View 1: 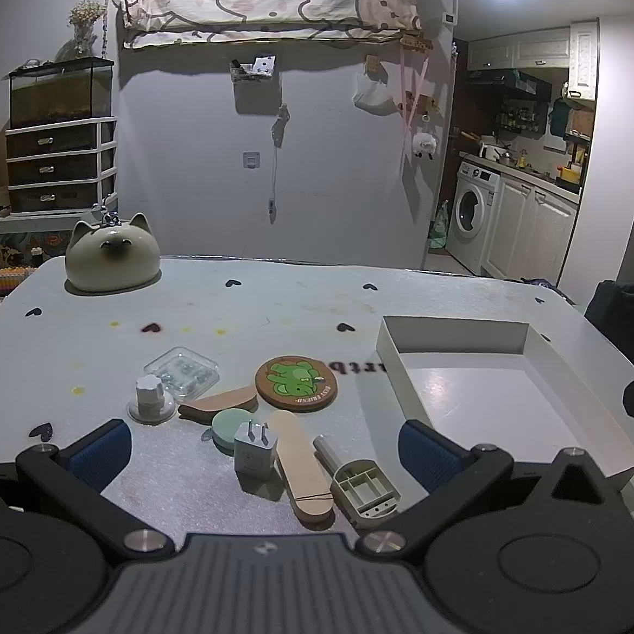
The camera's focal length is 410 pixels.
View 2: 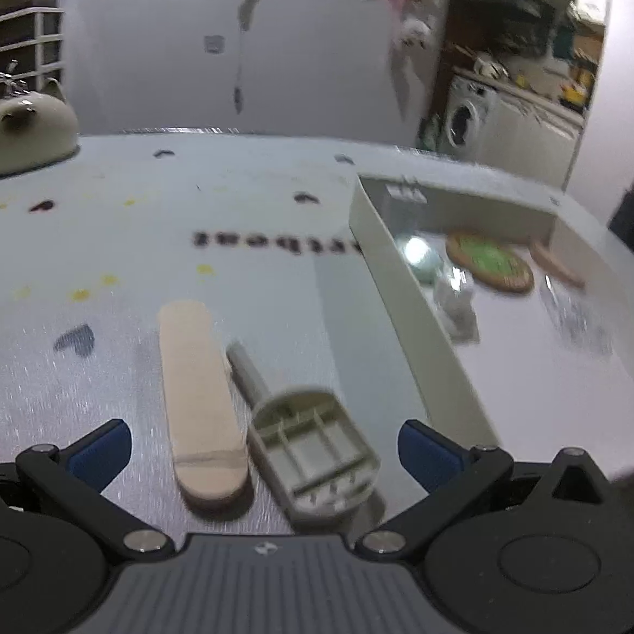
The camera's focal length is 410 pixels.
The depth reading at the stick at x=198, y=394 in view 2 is 20 centimetres.
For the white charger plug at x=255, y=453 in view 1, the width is 4 centimetres.
